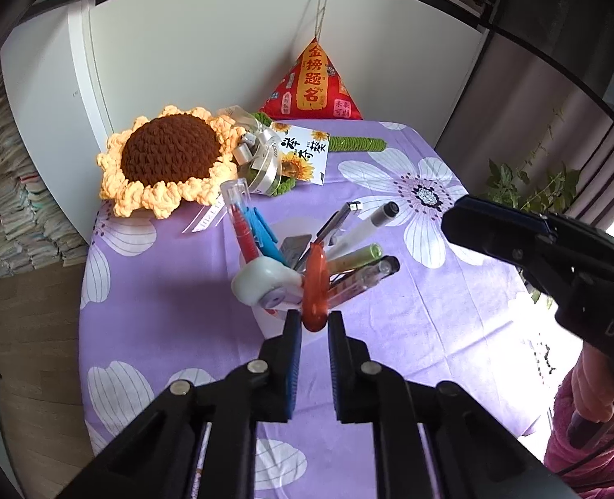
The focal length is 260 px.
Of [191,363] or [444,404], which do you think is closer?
[444,404]

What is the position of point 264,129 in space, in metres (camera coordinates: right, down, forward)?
(-0.051, -0.141, 0.272)

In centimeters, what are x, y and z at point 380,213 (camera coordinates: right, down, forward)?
(3.7, -1.8, 12.3)

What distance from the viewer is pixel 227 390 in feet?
0.215

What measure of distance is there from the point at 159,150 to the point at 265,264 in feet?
0.731

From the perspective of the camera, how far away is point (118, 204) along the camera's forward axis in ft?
0.718

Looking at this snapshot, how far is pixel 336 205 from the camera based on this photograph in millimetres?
315

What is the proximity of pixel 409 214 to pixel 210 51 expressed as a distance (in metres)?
0.529

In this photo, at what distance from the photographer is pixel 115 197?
226 millimetres

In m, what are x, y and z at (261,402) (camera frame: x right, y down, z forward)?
(-0.015, 0.048, 0.068)

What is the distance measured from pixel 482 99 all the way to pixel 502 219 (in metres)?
0.899

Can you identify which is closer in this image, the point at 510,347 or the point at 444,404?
the point at 444,404

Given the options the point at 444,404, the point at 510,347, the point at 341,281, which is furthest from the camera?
the point at 510,347

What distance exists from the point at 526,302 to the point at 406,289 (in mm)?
221

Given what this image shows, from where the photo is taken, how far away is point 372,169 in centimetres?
36.7

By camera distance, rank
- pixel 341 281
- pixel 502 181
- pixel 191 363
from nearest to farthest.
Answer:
1. pixel 341 281
2. pixel 191 363
3. pixel 502 181

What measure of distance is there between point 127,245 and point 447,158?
1050mm

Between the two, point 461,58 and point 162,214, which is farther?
point 461,58

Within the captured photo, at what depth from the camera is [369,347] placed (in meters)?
0.221

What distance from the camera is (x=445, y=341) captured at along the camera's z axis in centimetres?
23.0

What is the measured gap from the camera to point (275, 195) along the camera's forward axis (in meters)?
0.308

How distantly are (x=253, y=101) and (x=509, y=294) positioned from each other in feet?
2.189

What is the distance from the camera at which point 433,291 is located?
264 mm
